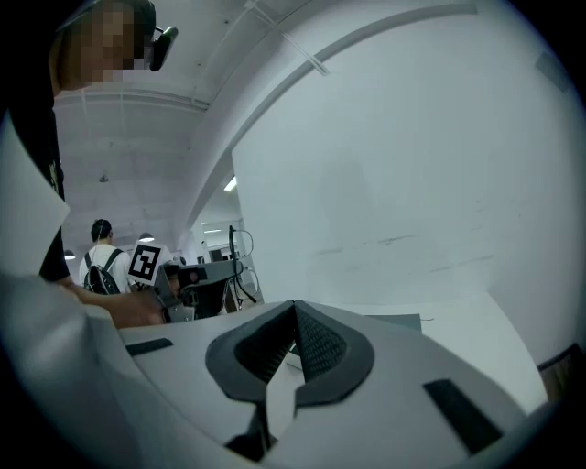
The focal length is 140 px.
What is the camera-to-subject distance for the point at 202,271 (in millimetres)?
188

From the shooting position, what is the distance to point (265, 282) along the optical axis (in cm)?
106.8

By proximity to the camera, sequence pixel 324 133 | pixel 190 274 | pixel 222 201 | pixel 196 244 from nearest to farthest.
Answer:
pixel 190 274
pixel 324 133
pixel 196 244
pixel 222 201

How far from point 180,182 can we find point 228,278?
430.9cm

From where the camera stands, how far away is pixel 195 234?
360.2 centimetres

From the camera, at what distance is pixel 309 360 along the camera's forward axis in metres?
0.075

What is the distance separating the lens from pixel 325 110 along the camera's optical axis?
56.6 cm

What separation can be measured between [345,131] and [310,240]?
1.862ft

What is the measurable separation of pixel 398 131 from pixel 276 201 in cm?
73.7

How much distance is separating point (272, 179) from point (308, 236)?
1.473ft

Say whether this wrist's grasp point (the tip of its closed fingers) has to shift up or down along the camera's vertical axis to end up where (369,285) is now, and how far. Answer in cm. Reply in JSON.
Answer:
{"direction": "down", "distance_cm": 18.9}

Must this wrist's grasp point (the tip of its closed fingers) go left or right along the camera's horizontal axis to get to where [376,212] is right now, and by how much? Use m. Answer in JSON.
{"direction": "right", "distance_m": 0.341}

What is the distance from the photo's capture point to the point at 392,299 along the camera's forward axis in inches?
19.41

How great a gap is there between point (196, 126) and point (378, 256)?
11.033 feet

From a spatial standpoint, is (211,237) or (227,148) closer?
(227,148)

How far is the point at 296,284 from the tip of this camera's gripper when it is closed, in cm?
79.3

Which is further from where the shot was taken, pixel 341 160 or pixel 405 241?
pixel 341 160

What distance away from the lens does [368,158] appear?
49.6 cm

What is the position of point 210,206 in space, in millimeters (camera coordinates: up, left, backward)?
(837, 2758, -4039)

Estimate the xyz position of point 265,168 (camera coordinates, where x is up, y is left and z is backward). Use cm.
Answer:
(44.6, 20.8, -89.7)

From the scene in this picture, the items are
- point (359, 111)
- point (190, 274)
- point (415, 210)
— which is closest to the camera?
point (190, 274)

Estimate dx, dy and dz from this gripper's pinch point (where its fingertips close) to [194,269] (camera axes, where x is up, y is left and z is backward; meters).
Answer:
(-0.005, 0.148, -0.076)

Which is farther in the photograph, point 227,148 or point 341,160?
point 227,148

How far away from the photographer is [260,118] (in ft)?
2.857

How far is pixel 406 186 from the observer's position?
1.396ft

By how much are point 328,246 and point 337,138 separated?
0.527 meters

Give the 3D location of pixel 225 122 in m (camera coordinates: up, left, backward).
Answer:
(1.163, 0.732, -1.138)
